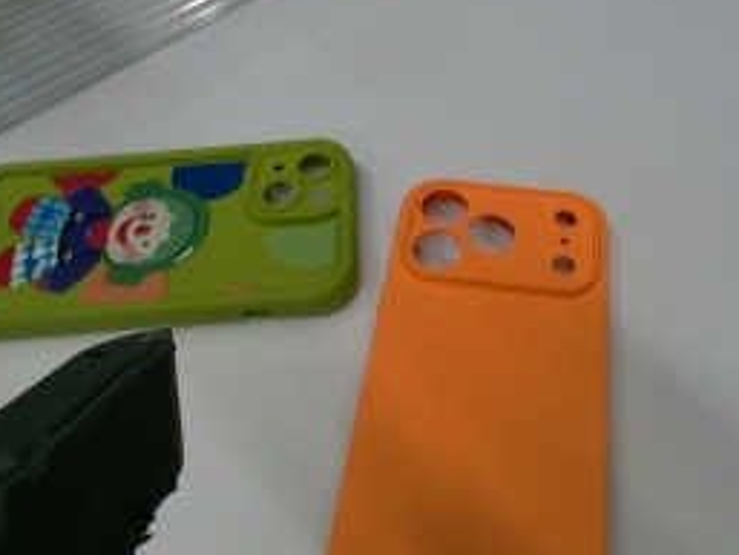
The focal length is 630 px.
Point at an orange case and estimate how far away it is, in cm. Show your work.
Position in the image: (490, 415)
Edge pixels: (361, 403), (607, 427)
Size in pixels = √((607 − 361)² + (427 − 403)²) = 247 px
Physical size ≈ 7.4 cm
Distance from the camera = focal length × physical size / size in pixels = 630 × 7.4 / 247 = 18.9 cm
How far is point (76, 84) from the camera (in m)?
0.292
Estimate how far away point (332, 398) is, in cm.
20.5
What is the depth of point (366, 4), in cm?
31.3
